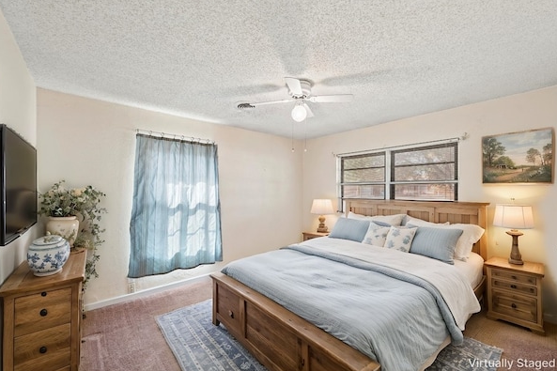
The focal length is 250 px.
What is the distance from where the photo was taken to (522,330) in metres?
2.45

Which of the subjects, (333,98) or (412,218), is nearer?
(333,98)

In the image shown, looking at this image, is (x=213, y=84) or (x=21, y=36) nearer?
(x=21, y=36)

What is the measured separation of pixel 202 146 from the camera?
3.74 metres

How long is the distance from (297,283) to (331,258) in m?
0.72

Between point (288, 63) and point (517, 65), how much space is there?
195cm

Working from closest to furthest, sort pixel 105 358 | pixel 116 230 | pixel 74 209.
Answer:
pixel 105 358
pixel 74 209
pixel 116 230

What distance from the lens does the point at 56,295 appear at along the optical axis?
157 cm

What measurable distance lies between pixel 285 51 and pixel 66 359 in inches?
102

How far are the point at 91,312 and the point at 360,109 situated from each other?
4.06 metres

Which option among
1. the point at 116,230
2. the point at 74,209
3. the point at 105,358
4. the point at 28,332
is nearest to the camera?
the point at 28,332

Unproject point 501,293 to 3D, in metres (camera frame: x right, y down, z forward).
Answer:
(2.29, 1.11, 2.61)

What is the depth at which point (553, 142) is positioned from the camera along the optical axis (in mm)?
2634

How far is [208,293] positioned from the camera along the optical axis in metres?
3.35

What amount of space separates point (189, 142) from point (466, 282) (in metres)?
3.63

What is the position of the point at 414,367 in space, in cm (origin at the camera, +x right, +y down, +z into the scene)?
(85, 114, 157)

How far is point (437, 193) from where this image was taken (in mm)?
3521

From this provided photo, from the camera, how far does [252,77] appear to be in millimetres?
2336

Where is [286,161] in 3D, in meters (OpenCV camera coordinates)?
(0.14, -0.48, 5.00)

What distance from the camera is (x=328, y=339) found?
1.51 metres

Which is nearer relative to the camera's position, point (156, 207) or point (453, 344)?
point (453, 344)

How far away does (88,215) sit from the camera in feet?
9.11

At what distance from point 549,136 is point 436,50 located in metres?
1.86
